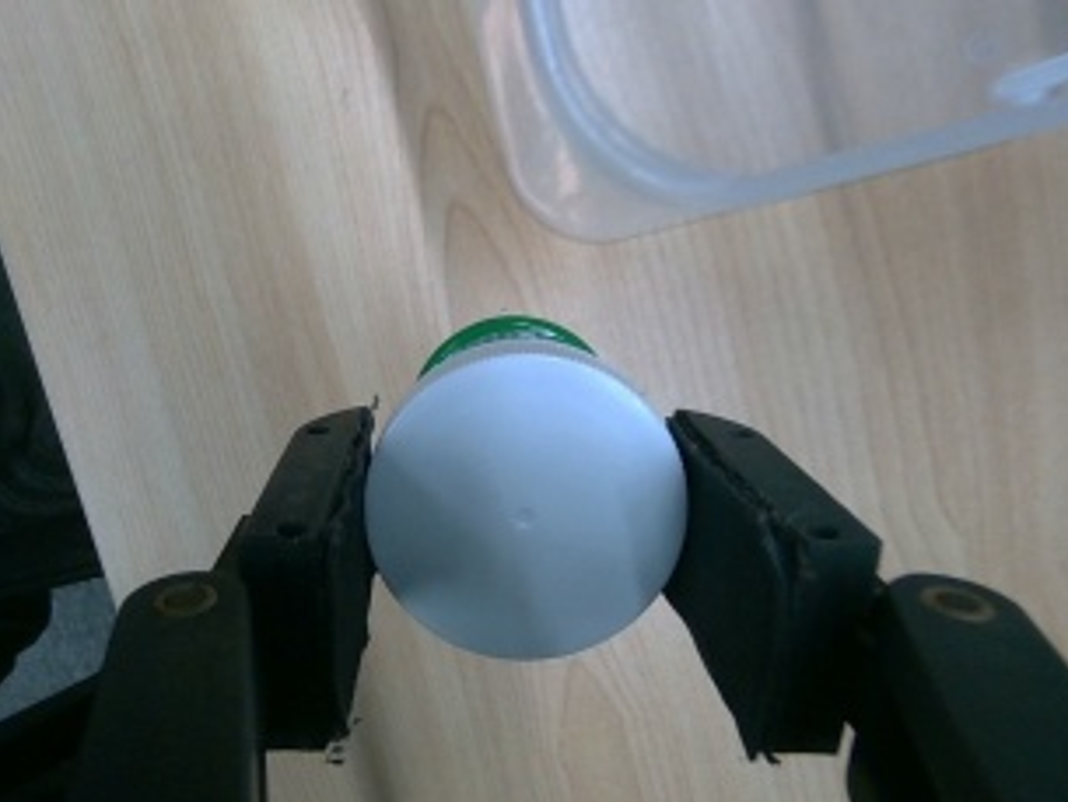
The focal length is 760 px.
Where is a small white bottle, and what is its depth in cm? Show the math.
Pixel: (523, 523)
Edges: (411, 614), (636, 389)
Apparent size = √((636 − 411)² + (614 − 389)²) = 318 px
True size ≈ 3.8 cm
Depth = focal length × true size ÷ apparent size = 760 × 3.8 ÷ 318 = 9.1 cm
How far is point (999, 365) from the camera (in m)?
0.237
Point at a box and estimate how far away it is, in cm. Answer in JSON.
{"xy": [800, 106], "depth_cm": 22.6}
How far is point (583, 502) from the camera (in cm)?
8.9
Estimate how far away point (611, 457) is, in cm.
8.8
